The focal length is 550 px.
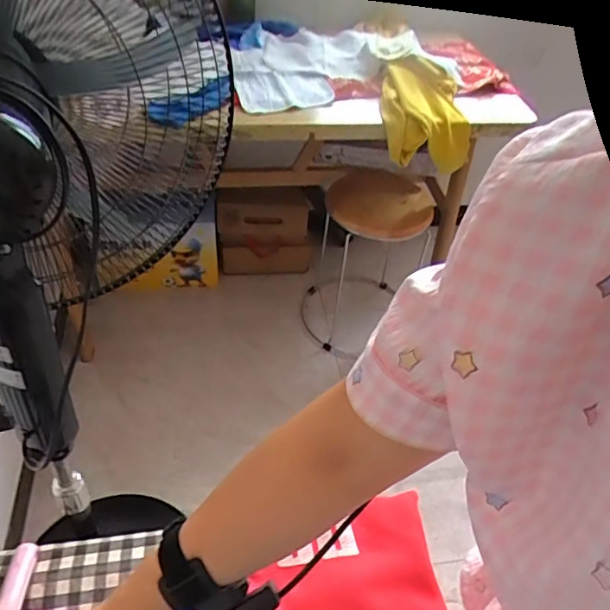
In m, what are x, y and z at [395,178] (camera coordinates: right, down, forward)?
(0.248, -0.348, 1.517)

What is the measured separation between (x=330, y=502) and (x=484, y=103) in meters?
1.16

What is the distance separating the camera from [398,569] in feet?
1.82

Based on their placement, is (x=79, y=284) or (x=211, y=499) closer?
(x=211, y=499)

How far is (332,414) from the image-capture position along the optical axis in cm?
37.0

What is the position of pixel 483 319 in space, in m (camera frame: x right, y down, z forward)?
(0.079, 0.006, 0.243)

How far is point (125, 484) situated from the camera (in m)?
1.32

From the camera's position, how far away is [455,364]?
253mm

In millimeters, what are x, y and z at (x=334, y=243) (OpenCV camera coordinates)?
(94, -195, 1738)

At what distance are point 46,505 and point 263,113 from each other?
908 mm

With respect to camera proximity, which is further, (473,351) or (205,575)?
(205,575)

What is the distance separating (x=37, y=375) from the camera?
0.63 m

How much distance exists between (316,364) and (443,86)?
842 millimetres

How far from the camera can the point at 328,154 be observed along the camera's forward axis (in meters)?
1.53

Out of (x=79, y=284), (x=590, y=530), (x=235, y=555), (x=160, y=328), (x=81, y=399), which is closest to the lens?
(x=590, y=530)

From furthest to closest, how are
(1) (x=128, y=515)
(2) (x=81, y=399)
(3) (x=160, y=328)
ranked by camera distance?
1. (3) (x=160, y=328)
2. (2) (x=81, y=399)
3. (1) (x=128, y=515)

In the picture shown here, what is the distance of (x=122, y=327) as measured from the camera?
165.0cm

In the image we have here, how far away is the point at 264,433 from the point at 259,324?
36.4 centimetres

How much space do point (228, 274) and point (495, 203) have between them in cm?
167.1

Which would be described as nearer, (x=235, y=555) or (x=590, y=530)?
(x=590, y=530)

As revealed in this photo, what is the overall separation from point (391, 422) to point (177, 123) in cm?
55.4

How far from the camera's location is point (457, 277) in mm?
249

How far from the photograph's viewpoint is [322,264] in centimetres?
181.3
